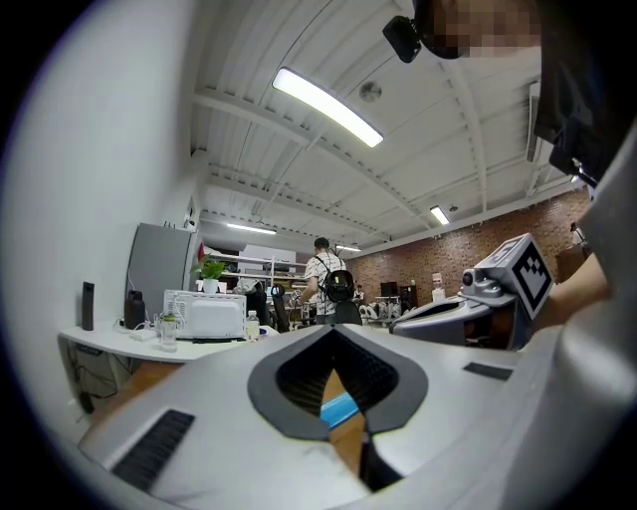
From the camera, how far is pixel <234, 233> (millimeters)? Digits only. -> 3569
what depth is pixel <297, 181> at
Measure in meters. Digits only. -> 2.415
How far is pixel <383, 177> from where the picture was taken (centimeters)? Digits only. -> 232.8
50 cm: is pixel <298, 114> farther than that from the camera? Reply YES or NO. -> YES.
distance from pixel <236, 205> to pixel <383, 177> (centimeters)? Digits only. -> 299.4
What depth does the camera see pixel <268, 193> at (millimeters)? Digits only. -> 2581
